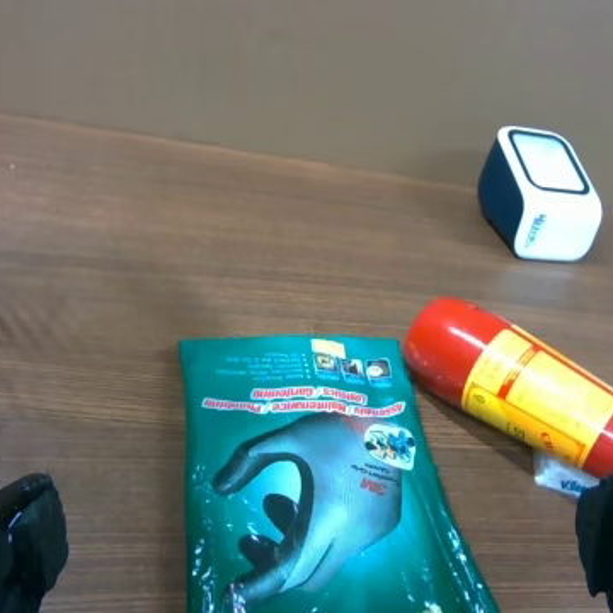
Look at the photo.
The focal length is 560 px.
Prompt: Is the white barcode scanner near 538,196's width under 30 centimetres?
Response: yes

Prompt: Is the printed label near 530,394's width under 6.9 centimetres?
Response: yes

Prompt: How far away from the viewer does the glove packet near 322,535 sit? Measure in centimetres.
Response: It's 24.3 centimetres away.

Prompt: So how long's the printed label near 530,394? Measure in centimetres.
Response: Estimated 7.2 centimetres.

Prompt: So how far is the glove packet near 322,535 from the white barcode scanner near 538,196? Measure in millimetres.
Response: Approximately 384 millimetres.

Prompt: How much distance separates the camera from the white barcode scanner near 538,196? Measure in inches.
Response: Approximately 19.9 inches.

